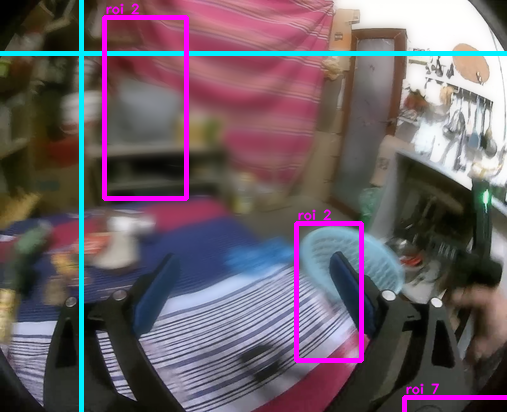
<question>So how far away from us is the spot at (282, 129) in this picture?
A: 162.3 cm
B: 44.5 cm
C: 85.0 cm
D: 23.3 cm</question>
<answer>A</answer>
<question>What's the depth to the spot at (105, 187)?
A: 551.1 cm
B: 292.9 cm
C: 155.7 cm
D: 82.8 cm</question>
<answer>D</answer>
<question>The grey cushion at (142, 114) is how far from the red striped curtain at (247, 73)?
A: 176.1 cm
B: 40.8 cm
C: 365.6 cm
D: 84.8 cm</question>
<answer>D</answer>
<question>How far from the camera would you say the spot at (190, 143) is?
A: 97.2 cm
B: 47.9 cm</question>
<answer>A</answer>
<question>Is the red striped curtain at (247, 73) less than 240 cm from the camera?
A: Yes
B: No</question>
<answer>A</answer>
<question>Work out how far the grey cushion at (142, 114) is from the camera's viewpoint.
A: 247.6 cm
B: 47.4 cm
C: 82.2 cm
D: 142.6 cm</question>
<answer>C</answer>
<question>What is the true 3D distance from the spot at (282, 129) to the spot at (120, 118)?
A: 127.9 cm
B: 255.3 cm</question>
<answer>A</answer>
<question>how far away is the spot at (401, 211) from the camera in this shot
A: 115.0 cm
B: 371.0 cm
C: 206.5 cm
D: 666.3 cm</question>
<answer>A</answer>
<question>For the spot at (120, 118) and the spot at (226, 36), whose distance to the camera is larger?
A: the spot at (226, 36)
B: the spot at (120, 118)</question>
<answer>A</answer>
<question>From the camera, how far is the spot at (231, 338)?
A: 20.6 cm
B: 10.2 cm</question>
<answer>A</answer>
